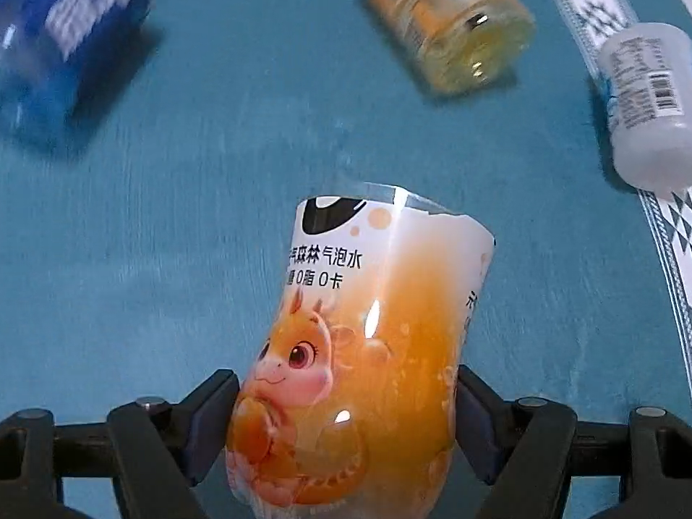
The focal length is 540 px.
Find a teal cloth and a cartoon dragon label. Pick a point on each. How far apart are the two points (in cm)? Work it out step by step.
Teal cloth: at (207, 205), depth: about 21.9 cm
Cartoon dragon label: at (360, 363), depth: about 11.4 cm
Difference in the image plane: about 7.4 cm
Depth difference = 21.9 - 11.4 = 10.5 cm
Straight-line distance = sqrt(difference in the image plane^2 + depth difference^2) = sqrt(7.4^2 + 10.5^2) = 12.8 cm
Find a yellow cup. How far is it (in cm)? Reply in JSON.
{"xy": [446, 1], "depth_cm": 21.3}
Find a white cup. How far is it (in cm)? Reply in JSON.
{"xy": [660, 103], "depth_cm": 21.4}
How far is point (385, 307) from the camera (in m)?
0.118
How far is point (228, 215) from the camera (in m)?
0.218
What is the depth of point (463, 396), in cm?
12.3
